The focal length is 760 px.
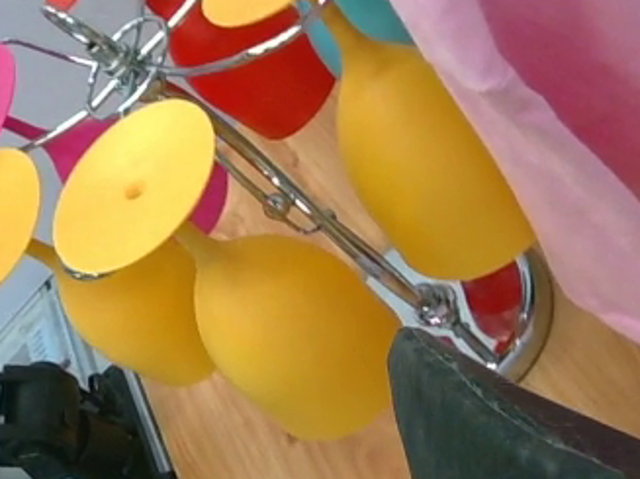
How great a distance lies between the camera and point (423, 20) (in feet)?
0.63

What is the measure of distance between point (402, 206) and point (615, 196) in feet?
0.39

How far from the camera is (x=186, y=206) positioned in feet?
0.82

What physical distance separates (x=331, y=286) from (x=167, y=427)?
1.347ft

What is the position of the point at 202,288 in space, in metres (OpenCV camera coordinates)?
(-0.051, 0.021, 0.326)

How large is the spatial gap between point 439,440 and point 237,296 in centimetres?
20.2

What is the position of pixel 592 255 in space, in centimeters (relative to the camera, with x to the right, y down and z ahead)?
(9.6, 0.6, 29.0)

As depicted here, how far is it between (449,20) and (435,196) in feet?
0.50

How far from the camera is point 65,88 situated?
790 mm

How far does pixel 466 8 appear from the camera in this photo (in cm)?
18.9

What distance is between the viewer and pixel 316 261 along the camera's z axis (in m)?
0.34

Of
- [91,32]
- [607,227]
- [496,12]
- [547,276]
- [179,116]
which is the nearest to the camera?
[496,12]

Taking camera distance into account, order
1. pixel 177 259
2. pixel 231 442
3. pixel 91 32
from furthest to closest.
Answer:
pixel 231 442 > pixel 177 259 > pixel 91 32

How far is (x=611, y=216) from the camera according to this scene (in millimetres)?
248

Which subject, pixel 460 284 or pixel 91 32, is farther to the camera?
pixel 460 284

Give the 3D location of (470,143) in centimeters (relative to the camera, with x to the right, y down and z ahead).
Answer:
(6.0, -3.9, 32.5)

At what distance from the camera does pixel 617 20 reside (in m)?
0.23

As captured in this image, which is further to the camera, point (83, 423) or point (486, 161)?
point (83, 423)

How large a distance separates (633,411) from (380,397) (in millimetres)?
193

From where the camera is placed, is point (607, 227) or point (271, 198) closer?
point (607, 227)

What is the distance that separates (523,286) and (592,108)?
297 millimetres

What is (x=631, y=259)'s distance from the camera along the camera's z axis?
27.0cm

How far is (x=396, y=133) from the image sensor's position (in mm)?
327
